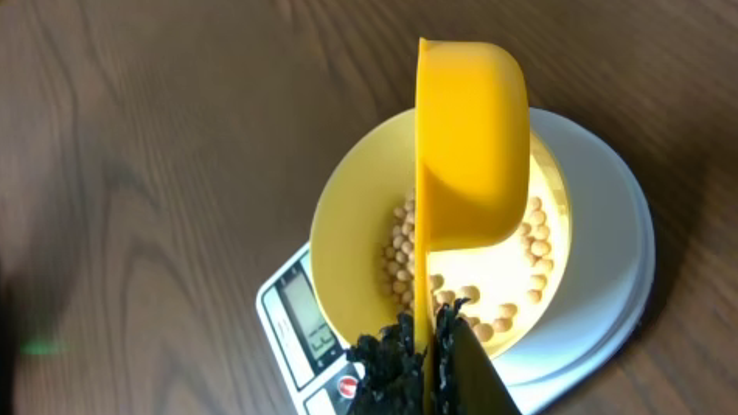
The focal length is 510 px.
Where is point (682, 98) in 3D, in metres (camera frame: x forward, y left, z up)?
(0.256, -0.170, 0.059)

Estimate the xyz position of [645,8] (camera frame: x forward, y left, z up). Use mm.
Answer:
(283, -166, 119)

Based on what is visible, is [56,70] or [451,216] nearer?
[451,216]

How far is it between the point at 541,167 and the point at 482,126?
0.088 m

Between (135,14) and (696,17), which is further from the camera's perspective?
(135,14)

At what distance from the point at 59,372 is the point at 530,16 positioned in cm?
44.6

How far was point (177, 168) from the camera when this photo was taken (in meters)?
0.440

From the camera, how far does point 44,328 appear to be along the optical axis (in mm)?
453

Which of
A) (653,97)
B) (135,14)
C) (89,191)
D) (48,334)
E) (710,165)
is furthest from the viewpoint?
(135,14)

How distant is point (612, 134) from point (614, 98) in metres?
0.023

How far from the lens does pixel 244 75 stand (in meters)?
0.441

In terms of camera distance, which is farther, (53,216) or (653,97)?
(53,216)

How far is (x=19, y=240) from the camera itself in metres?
0.520

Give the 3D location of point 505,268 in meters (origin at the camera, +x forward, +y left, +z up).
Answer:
(0.229, -0.063, -0.028)

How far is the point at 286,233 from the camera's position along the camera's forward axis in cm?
35.9

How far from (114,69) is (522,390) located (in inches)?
20.39

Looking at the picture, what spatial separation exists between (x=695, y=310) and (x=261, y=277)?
0.857ft

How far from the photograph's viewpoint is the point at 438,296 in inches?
9.32

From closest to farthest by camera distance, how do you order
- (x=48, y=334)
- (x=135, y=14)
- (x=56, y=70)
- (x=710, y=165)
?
(x=710, y=165) → (x=48, y=334) → (x=135, y=14) → (x=56, y=70)

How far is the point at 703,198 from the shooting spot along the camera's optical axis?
0.774ft

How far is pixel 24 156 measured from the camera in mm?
573

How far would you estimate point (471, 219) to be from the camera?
13.3 centimetres
